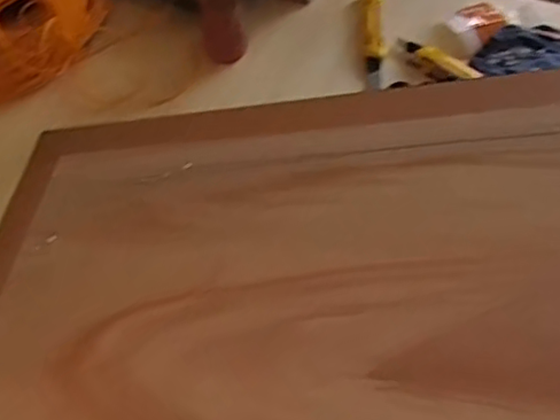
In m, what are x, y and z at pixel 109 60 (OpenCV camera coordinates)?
(-0.222, -0.194, 0.881)

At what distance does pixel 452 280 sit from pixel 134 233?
11.17 inches

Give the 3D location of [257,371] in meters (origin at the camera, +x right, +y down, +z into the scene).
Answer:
(-0.017, 0.119, 0.487)

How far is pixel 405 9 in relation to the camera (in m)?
0.932

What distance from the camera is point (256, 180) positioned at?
0.595 meters

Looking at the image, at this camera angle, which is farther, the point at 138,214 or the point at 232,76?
the point at 232,76

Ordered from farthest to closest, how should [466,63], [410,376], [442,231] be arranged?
[466,63]
[442,231]
[410,376]

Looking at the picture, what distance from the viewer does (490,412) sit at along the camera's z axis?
417 mm

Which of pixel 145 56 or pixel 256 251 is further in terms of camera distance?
pixel 145 56

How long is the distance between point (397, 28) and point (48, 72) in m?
0.466

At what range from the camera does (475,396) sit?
426mm

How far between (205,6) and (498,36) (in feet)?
1.245

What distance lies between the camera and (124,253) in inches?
23.38

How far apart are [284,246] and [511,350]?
19.0 cm

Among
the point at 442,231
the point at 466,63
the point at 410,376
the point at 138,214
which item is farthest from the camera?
the point at 466,63

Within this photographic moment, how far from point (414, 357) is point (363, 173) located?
17.1 cm

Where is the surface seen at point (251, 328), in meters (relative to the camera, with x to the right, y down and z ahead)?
(-0.022, 0.091, 0.507)

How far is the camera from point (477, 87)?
562mm

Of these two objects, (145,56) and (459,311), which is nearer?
(459,311)

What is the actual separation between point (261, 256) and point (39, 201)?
25.5 centimetres

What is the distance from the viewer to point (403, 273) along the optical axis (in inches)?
19.55

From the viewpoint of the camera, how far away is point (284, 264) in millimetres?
528

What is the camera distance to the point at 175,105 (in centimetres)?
87.5
